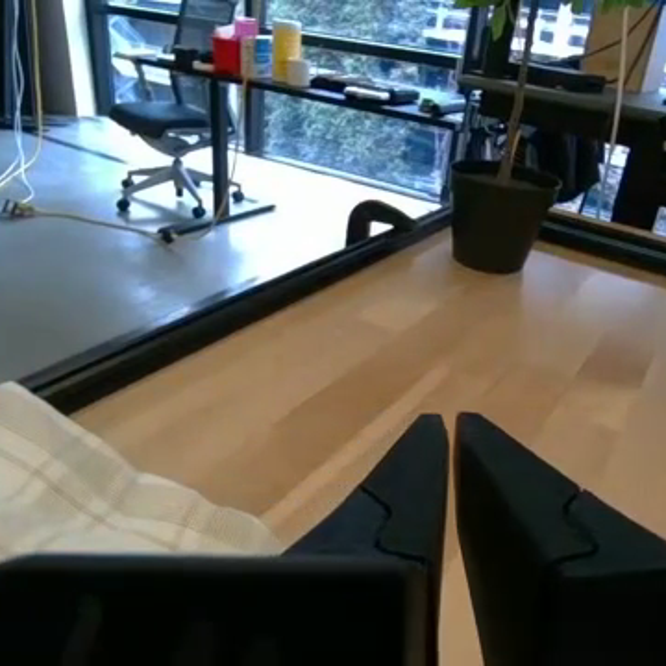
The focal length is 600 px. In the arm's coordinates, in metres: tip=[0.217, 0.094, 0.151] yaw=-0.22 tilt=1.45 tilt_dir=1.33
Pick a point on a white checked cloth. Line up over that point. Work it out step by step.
White checked cloth: at (23, 487)
Spot straight below the gripper: below the image
Offset right in the image ~ -0.154 m
Offset up in the image ~ 0.108 m
Image right, in the arm's axes = (cos(yaw), sin(yaw)) = (cos(-0.22), sin(-0.22)) = (0.976, -0.218)
Image up, in the arm's axes = (-sin(yaw), cos(yaw)) = (0.218, 0.976)
Move = offset right * image right + offset up * image up = -0.154 * (0.976, -0.218) + 0.108 * (0.218, 0.976) = (-0.127, 0.139) m
Goal = tip + move = (0.217, 0.094) + (-0.127, 0.139) = (0.090, 0.233) m
Length of the move = sqrt((-0.127)**2 + 0.139**2) = 0.188 m
Already lined up (within 0.02 m)? 0.188 >= 0.02, so no
